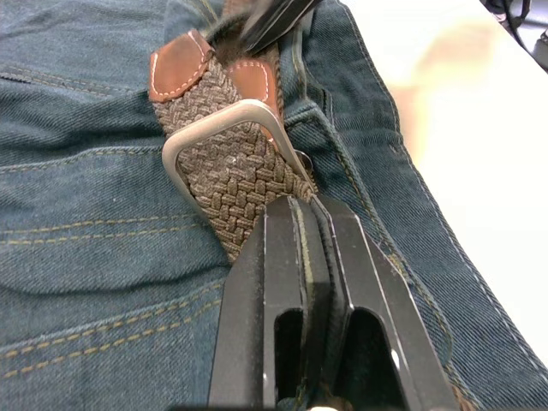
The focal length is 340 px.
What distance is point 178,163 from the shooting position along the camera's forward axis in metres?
0.10

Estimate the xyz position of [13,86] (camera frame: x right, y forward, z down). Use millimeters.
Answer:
(-109, 141, -49)

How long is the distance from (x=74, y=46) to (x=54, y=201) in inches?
4.43

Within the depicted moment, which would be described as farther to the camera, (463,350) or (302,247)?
(463,350)

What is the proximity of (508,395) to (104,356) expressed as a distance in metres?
0.11

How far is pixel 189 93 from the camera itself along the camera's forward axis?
0.360 feet

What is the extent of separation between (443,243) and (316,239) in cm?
6.8

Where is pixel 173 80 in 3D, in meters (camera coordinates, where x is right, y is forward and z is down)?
(-0.034, 0.114, -0.041)

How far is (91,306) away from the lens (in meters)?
0.10

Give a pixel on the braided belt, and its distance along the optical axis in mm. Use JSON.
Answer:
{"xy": [245, 170], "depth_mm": 96}

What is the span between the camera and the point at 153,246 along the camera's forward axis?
10.8 centimetres

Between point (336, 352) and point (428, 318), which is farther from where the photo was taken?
point (428, 318)

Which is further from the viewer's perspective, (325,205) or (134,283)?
(134,283)

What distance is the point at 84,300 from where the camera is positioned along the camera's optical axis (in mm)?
101

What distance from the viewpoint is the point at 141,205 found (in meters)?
0.12

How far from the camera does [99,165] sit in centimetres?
11.8

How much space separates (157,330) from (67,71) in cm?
13.5

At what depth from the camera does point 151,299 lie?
0.334 ft
